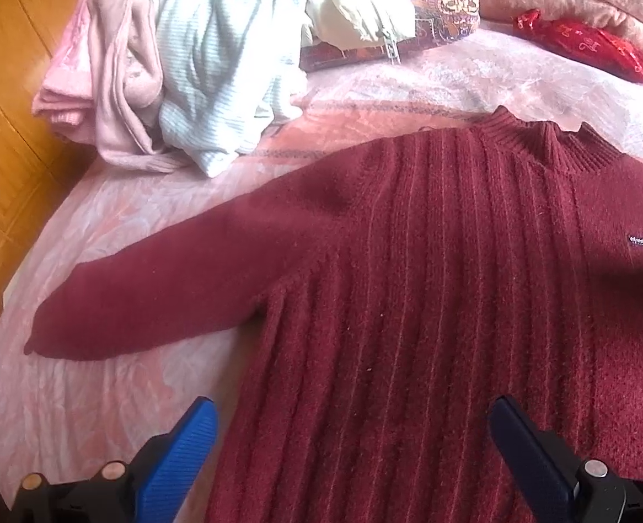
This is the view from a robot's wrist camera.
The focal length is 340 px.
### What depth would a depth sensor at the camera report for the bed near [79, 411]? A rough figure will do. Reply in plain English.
252 mm, roughly.

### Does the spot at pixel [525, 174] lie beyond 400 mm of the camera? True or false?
False.

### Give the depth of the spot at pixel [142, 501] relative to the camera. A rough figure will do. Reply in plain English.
Estimated at 57 mm.

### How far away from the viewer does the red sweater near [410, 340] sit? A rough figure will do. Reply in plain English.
Estimated at 197 mm.

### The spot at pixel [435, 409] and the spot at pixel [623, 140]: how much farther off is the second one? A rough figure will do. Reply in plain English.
Something like 97 mm.

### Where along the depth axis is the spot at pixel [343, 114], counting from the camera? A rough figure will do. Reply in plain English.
It's 392 mm away.

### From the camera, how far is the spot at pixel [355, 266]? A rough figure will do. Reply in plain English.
It's 240 mm away.

